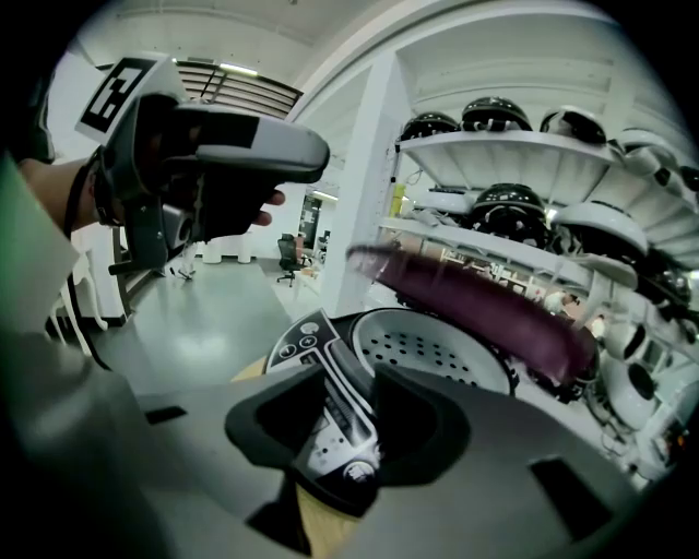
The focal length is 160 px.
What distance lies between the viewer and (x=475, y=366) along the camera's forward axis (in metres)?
0.181

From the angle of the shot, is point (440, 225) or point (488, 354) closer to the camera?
point (488, 354)

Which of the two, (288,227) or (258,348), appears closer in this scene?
(258,348)

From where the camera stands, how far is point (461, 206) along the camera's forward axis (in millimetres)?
574

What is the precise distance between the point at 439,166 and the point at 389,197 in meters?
0.393

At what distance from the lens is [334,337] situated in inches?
5.38

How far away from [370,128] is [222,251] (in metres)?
3.963

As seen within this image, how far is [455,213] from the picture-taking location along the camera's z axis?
58.1 cm

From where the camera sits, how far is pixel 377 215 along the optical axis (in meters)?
0.834

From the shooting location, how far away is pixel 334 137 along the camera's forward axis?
214.7 centimetres

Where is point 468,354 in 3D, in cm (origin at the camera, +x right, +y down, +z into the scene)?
(17.1, 10.6, 19.9)

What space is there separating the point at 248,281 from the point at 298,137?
309.5cm

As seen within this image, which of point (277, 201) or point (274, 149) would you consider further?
point (277, 201)

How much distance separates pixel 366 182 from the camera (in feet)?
2.489

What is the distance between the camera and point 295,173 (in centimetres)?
9.4

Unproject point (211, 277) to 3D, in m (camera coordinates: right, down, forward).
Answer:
(-2.322, -0.065, 2.273)

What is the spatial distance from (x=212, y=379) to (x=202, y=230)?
1.344 metres
